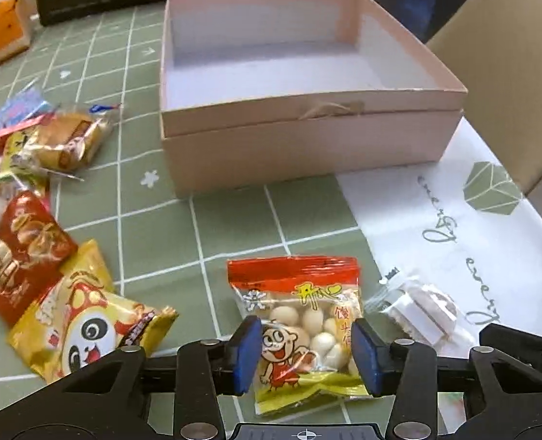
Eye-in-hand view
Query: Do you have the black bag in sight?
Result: nope
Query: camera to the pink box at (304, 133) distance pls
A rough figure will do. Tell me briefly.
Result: Depth: 21 centimeters.
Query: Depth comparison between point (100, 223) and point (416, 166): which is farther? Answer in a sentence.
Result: Point (416, 166), it's more distant.
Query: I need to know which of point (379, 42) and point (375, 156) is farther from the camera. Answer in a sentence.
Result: Point (379, 42) is the more distant one.
